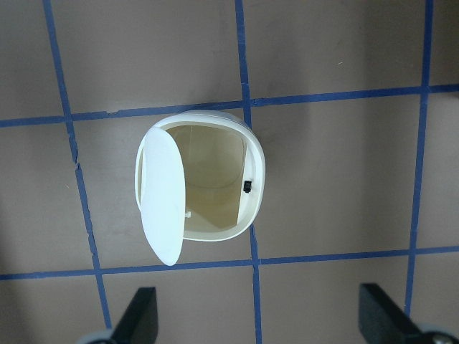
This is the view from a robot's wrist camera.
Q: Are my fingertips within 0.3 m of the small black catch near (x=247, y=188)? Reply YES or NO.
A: YES
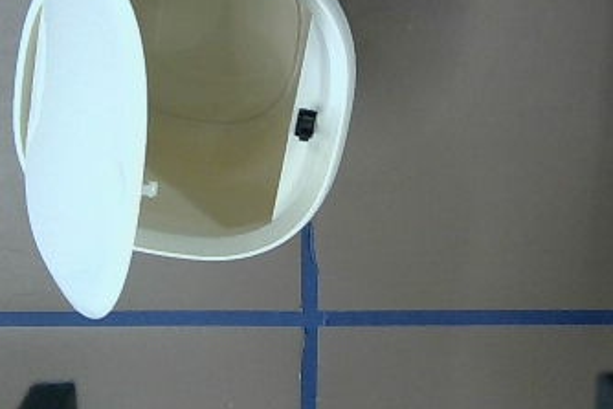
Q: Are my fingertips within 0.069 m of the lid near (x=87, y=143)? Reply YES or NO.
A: NO
